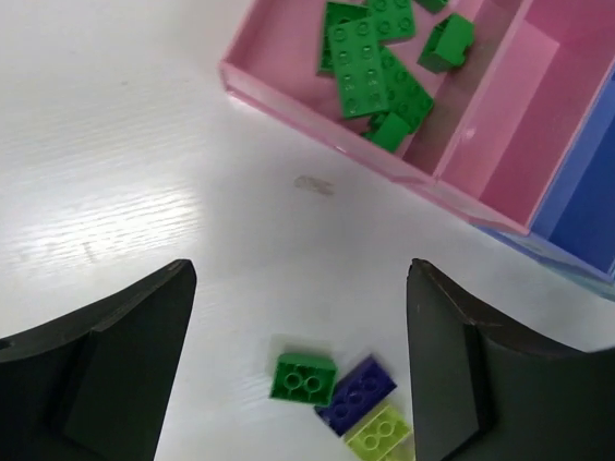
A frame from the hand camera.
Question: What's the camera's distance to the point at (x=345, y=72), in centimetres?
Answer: 28.4

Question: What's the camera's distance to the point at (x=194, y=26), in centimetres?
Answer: 30.2

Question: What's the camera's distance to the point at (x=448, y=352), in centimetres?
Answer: 8.9

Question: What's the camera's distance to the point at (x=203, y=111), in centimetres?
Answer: 31.0

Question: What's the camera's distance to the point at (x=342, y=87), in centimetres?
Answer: 28.4

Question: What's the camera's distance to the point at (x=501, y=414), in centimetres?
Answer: 6.3

